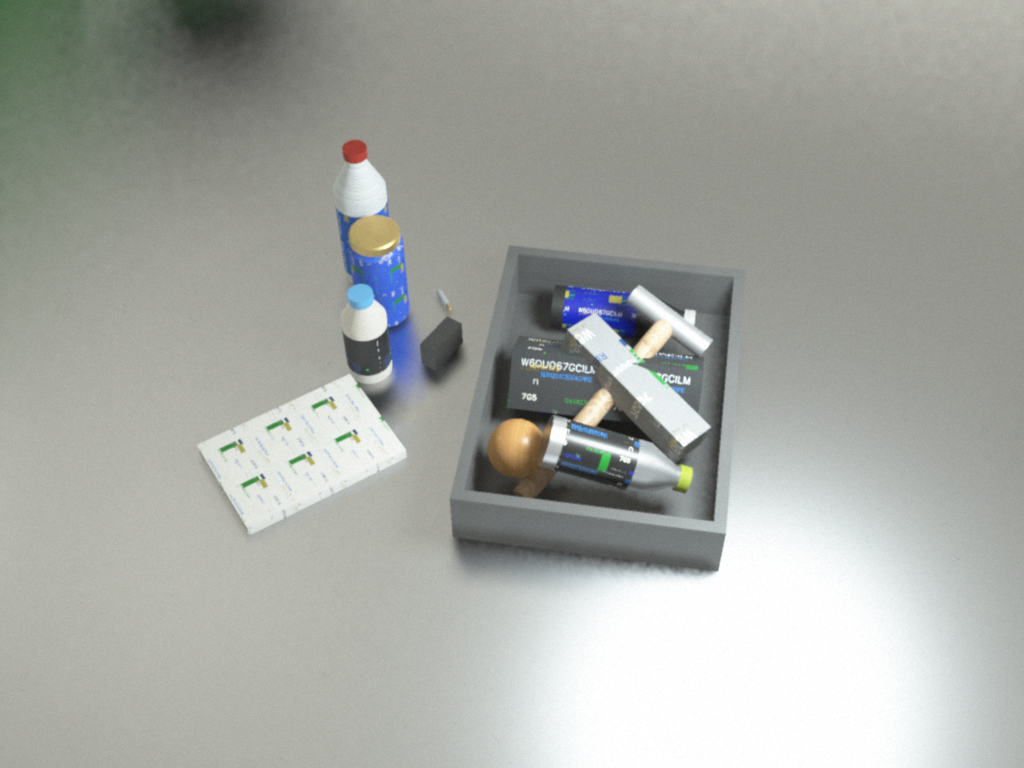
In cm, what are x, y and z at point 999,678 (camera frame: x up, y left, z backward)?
(-30.7, -50.8, -142.2)

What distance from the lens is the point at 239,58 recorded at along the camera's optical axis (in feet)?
6.967

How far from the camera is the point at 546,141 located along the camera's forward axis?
6.519 ft

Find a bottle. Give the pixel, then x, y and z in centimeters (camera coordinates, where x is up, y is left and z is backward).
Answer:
(609, 458), at (-8.0, -10.5, -147.4)

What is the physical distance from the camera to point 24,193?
192.6 centimetres

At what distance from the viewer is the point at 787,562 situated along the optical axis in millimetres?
1517

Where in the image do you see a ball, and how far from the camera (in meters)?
[515, 448], 1.510 meters

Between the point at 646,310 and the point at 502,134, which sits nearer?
the point at 646,310

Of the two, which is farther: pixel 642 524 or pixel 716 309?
pixel 716 309

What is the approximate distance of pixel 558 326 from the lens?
1717 mm

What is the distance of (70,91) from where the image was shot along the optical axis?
2075 mm

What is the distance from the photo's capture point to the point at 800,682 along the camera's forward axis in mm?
1422

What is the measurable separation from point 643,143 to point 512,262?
378mm

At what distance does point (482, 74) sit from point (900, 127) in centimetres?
62.9

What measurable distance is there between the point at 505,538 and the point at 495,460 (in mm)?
88

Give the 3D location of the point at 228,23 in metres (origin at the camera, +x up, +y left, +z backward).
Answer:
(0.577, 0.454, -2.183)

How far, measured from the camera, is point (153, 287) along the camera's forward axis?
1804 millimetres

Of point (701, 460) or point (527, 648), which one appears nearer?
point (527, 648)

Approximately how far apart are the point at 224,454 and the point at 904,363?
0.841m
